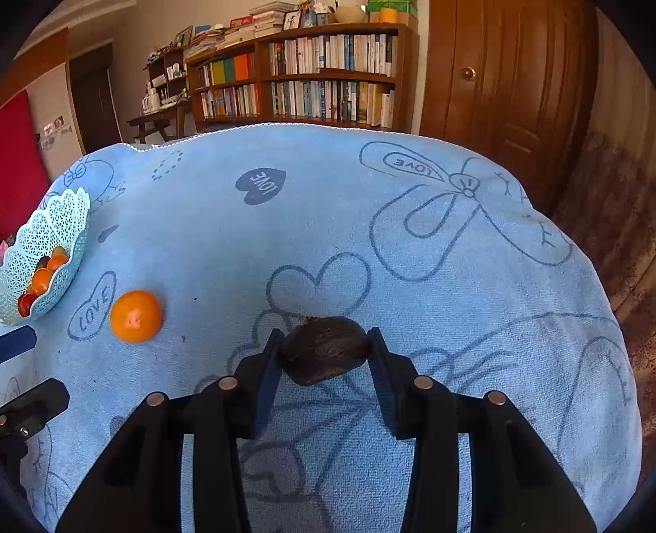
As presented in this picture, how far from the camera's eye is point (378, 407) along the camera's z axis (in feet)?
0.409

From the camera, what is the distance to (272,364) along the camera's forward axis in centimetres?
9.5

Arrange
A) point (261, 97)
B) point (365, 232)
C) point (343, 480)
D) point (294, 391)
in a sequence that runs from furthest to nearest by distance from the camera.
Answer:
point (261, 97) > point (365, 232) > point (294, 391) > point (343, 480)

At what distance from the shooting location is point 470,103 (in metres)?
0.845

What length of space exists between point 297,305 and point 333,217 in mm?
100

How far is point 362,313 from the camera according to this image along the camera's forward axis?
0.166m

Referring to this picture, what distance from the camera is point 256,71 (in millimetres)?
1150

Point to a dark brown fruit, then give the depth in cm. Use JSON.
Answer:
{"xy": [324, 351], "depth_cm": 9.7}

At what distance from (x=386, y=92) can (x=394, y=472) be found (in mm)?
1235

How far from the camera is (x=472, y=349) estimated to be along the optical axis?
144 millimetres

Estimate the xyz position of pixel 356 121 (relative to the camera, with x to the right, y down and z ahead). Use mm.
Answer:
(150, -736, 1087)

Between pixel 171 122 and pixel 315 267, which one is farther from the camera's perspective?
pixel 171 122

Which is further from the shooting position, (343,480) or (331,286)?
(331,286)

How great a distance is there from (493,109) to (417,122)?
1.336 feet

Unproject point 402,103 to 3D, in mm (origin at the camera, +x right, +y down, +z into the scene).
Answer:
(346, -757, 925)

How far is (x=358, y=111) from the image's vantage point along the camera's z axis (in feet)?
3.430

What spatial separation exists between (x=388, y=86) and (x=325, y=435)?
1.220m

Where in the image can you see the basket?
[62, 230]

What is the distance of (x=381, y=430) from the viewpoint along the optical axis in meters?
0.115
